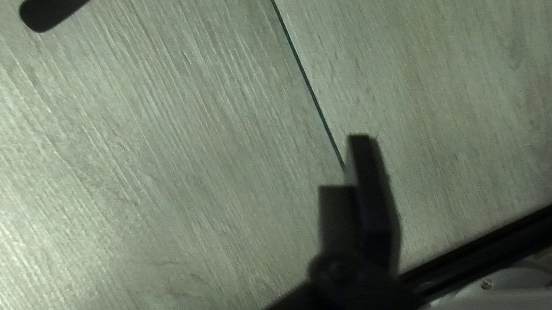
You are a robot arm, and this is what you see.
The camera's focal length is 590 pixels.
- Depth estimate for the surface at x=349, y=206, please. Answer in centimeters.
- 13.0 centimeters
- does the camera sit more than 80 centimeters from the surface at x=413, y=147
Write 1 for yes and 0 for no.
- 0
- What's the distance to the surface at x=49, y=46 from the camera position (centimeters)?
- 36.2 centimeters
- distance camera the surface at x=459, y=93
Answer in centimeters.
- 40.8 centimeters
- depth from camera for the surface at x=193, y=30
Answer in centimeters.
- 36.9 centimeters
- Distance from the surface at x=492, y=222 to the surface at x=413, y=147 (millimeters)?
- 95 millimeters
